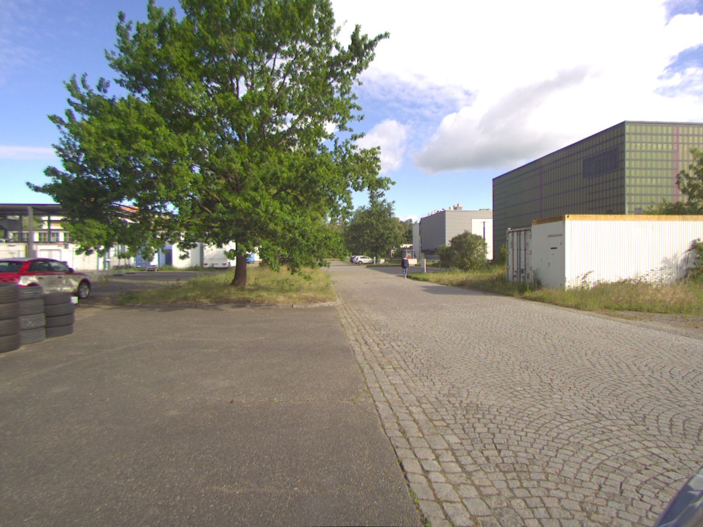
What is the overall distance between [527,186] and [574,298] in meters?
34.7

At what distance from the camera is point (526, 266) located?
59.9 ft

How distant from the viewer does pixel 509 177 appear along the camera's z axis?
48.5m

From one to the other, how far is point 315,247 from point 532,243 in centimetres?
991

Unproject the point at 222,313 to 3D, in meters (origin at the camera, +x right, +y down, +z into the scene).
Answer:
(-3.43, 1.28, 11.69)

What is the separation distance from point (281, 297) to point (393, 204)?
191 ft

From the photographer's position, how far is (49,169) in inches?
466

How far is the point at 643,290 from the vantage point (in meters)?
12.6

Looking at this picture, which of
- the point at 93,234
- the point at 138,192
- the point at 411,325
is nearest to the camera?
the point at 411,325

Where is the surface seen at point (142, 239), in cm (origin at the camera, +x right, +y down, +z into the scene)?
(-585, -65, 1228)

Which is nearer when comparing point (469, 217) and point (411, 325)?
point (411, 325)

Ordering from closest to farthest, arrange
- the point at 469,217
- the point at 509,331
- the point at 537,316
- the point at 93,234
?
1. the point at 509,331
2. the point at 537,316
3. the point at 93,234
4. the point at 469,217

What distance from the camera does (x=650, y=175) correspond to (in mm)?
30045

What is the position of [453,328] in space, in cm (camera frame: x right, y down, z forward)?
(213, 131, 907)

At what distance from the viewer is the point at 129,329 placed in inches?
356

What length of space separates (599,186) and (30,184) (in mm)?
35042

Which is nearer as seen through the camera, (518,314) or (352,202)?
(518,314)

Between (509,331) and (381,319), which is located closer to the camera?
(509,331)

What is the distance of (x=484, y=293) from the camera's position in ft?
55.1

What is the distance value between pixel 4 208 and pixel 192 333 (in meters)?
56.1

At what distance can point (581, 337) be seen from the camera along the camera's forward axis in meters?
7.64

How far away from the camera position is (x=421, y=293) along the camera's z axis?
687 inches

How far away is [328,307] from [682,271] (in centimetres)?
1264
